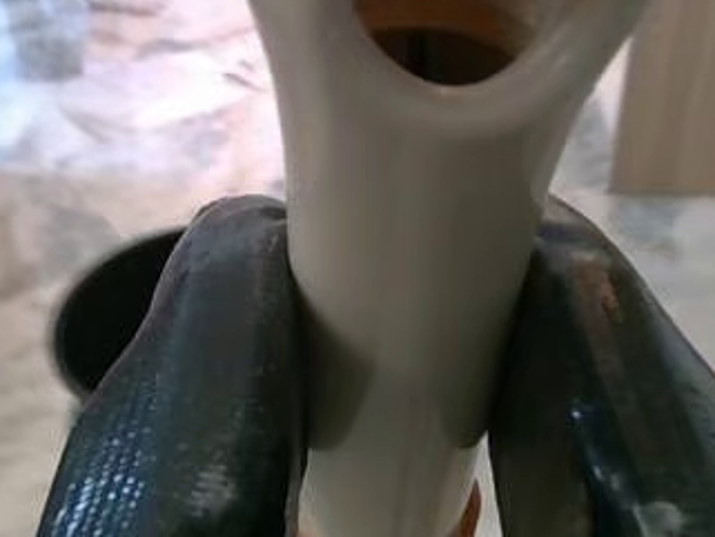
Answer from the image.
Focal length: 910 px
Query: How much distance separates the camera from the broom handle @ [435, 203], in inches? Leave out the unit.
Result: 2.6
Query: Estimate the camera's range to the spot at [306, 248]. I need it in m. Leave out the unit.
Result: 0.075
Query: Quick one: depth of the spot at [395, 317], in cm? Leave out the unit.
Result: 7.4
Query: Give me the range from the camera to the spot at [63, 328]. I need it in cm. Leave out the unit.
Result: 85.7
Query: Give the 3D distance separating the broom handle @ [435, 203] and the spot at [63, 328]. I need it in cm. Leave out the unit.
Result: 84.1
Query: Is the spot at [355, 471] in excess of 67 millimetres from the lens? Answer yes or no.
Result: Yes
